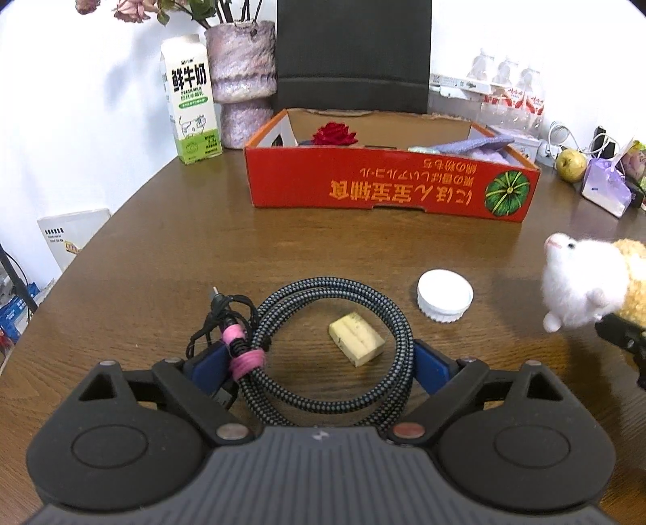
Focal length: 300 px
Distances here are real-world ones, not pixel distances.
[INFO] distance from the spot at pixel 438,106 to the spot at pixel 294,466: 557 millimetres
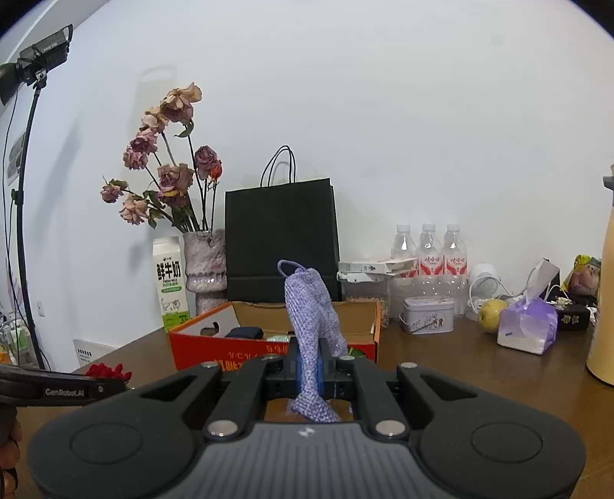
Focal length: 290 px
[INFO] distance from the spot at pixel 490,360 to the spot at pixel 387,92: 653 millimetres
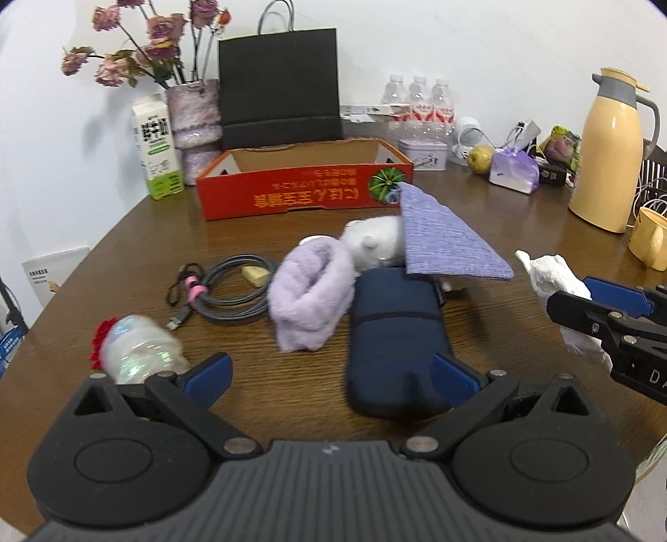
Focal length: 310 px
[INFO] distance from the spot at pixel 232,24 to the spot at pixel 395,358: 779 millimetres
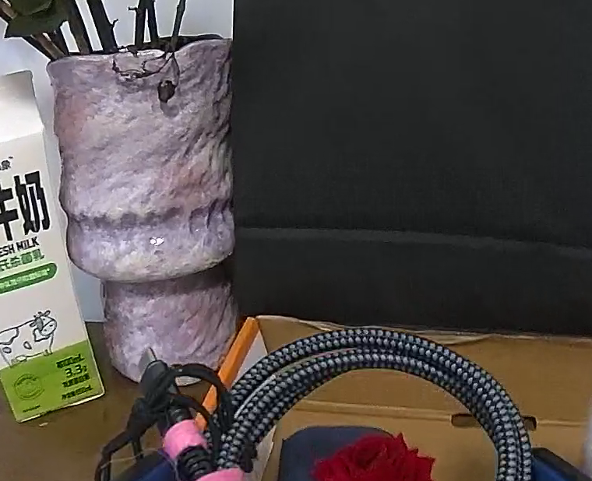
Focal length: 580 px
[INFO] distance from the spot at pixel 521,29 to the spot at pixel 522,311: 171 millimetres
